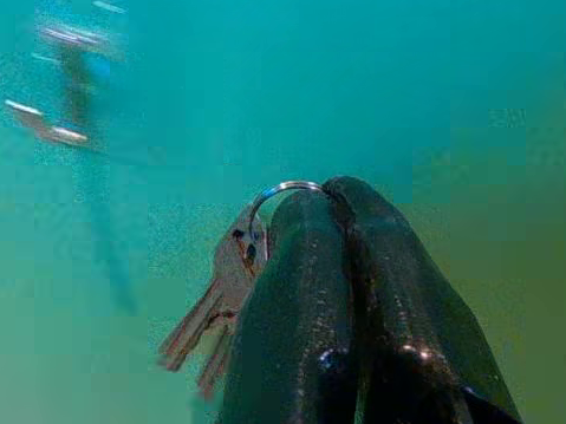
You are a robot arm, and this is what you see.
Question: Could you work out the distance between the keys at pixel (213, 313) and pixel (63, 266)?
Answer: Roughly 4.7 cm.

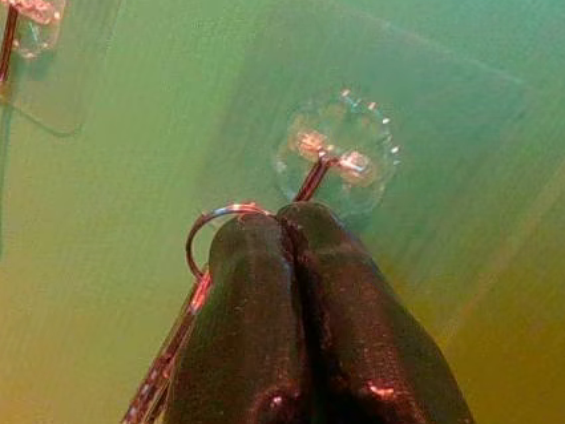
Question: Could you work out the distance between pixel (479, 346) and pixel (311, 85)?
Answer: Roughly 6.8 cm.

